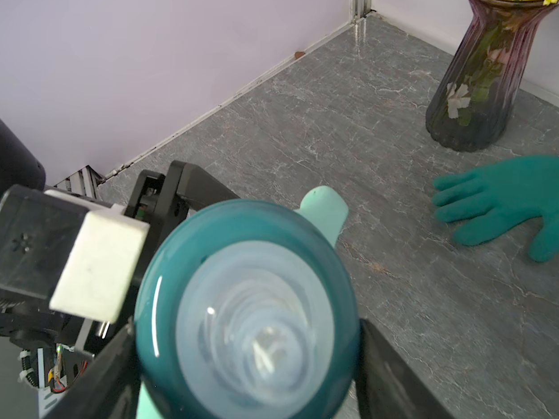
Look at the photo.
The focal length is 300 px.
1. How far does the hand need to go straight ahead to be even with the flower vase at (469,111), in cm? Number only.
33
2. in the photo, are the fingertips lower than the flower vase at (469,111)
yes
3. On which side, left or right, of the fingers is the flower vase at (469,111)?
right
